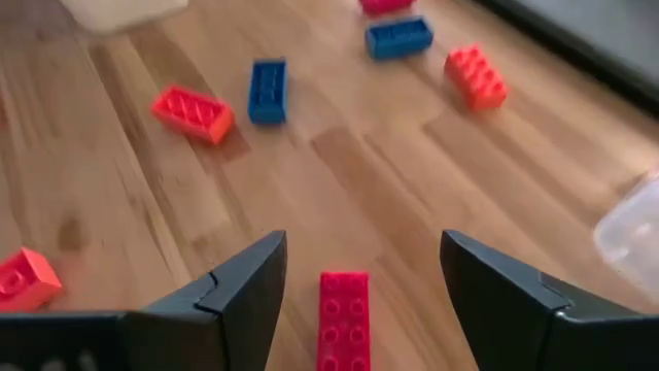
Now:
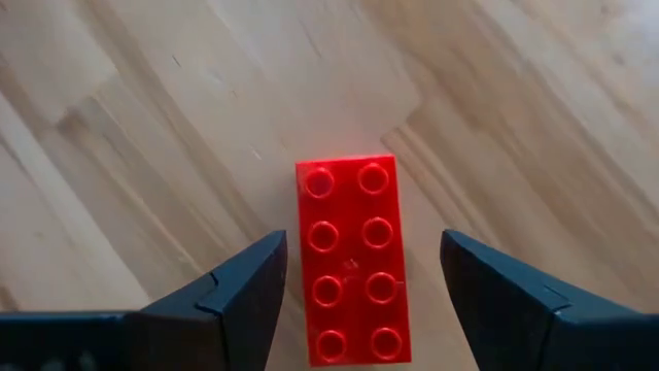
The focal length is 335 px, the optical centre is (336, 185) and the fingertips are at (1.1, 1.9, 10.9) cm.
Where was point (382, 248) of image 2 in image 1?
[359, 315]
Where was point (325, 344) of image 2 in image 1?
[327, 366]
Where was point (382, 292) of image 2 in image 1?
[362, 336]
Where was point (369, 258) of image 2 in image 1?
[352, 319]
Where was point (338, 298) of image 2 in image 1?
[335, 340]
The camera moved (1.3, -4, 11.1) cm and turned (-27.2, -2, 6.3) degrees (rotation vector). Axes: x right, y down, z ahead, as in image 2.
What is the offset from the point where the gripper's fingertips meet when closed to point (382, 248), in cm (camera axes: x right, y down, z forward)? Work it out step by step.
Match in image 1: (359, 315)
Lens distortion: small
With the camera's turn undone = (359, 315) rotated by (27.2, 2, -6.3) degrees = (374, 147)
Shift in y = 147 − 248 = -101 px
Pixels from centre = 147 − 185 = -38 px
Depth = (focal length × move down − pixels from centre × move ahead) ÷ shift = (335 × (-4) − (-38) × 11.1) ÷ (-101) = (-1340 − (-421.8)) ÷ (-101) = -918.2 ÷ (-101) = 9.1 cm
Right of the camera = (x − centre x) × depth ÷ focal length = (382 − 336) × 9.1 ÷ 335 = 1.2 cm
Down from the camera = (y − centre y) × depth ÷ focal length = (248 − 185) × 9.1 ÷ 335 = 1.7 cm
From the fingertips = (right, down, depth) − fingertips = (1.2, 1.7, 9.1) − (1.1, 1.9, 10.9) = (0.1, -0.2, -1.8) cm
Between the fingers? yes
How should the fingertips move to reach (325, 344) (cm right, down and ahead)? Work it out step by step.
Match in image 1: (327, 366)
Lens distortion: small
With the camera's turn undone = (327, 366) rotated by (27.2, 2, -6.3) degrees = (349, 192)
Shift in y = 192 − 344 = -152 px
Pixels from centre = 192 − 185 = 7 px
Depth = (focal length × move down − pixels from centre × move ahead) ÷ shift = (335 × (-4) − 7 × 11.1) ÷ (-152) = (-1340 − 77.7) ÷ (-152) = -1417.7 ÷ (-152) = 9.3 cm
Right of the camera = (x − centre x) × depth ÷ focal length = (325 − 336) × 9.3 ÷ 335 = -0.3 cm
Down from the camera = (y − centre y) × depth ÷ focal length = (344 − 185) × 9.3 ÷ 335 = 4.4 cm
From the fingertips = (right, down, depth) − fingertips = (-0.3, 4.4, 9.3) − (1.1, 1.9, 10.9) = (-1.4, 2.5, -1.6) cm
Between the fingers? no
